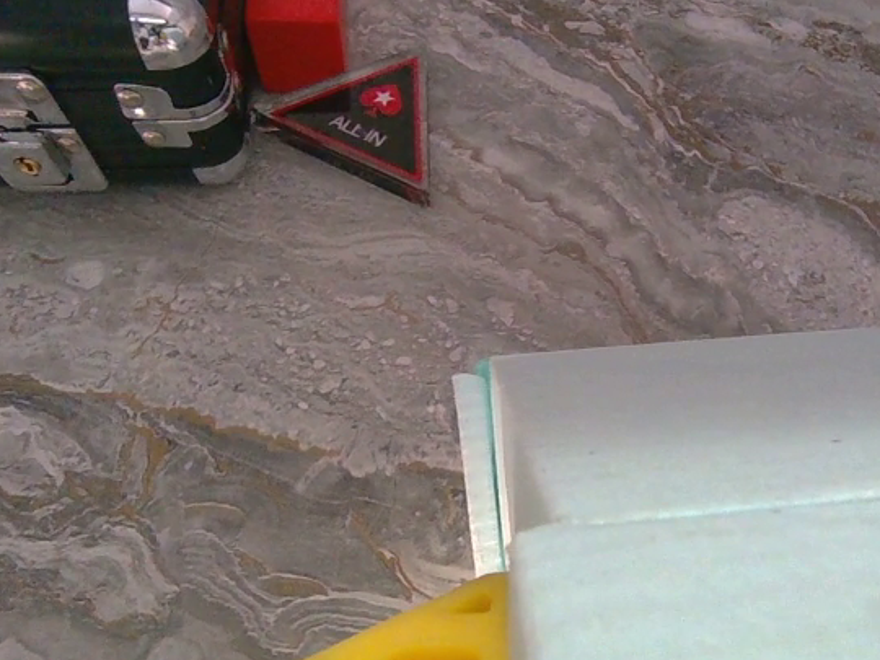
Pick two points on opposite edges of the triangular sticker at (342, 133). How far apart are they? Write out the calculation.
Actual span ≈ 5.0 cm
Edges: (278, 136), (426, 130)
Span in pixels = √((426 - 278)² + (136 - 130)²) = 148 px
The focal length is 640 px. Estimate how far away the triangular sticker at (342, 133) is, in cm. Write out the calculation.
Depth = focal length · actual span / span in pixels = 640 · 5.0 / 148 = 21.6 cm
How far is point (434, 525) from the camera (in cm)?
17.2
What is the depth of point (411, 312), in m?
0.198
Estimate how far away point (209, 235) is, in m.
0.202
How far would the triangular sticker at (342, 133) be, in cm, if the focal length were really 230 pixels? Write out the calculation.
Depth = focal length · actual span / span in pixels = 230 · 5.0 / 148 = 7.8 cm
